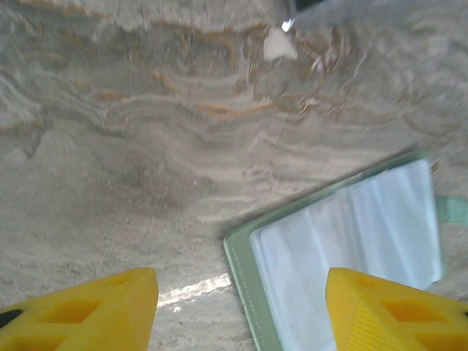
The separation between the fingertips and the green cover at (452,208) measures 21 centimeters.
